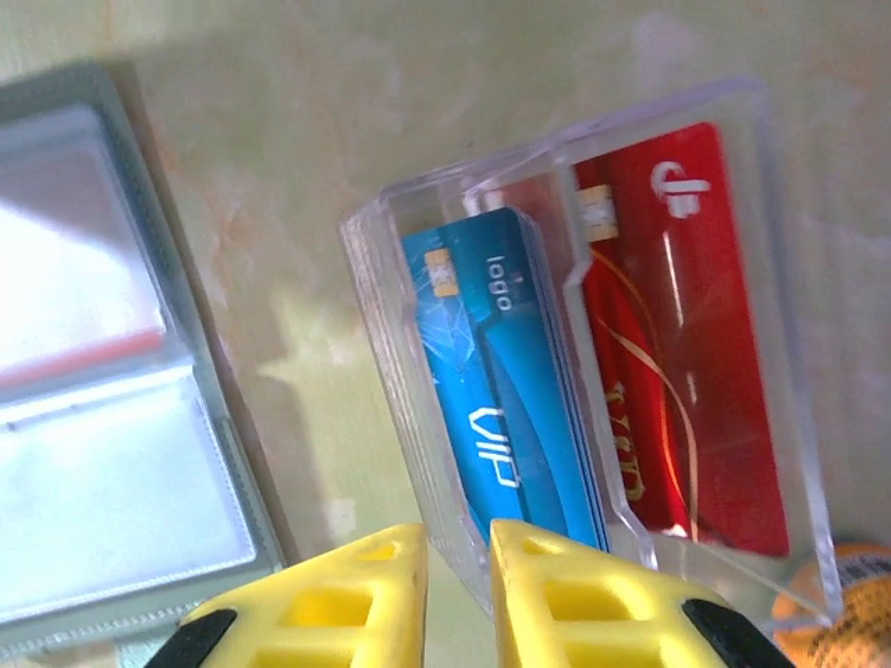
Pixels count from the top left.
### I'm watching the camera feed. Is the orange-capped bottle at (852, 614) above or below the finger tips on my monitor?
below

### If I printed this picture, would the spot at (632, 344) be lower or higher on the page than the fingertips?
higher

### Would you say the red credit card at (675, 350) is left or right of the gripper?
right

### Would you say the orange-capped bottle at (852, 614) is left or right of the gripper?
right

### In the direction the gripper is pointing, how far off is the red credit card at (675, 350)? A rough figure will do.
3cm

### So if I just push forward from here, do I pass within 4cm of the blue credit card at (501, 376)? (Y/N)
Y

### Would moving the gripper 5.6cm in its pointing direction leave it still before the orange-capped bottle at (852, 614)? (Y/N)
N

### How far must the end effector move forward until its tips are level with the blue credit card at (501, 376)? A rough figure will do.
4cm

